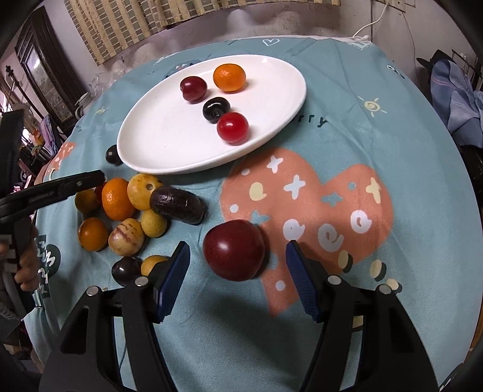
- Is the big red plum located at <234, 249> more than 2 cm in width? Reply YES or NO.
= YES
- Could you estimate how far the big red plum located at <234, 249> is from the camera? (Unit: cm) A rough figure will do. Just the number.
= 11
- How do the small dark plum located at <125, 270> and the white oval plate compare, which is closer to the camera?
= small dark plum
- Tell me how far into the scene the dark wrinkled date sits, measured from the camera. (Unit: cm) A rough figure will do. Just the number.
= 13
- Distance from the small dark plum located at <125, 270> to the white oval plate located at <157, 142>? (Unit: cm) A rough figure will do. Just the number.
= 16
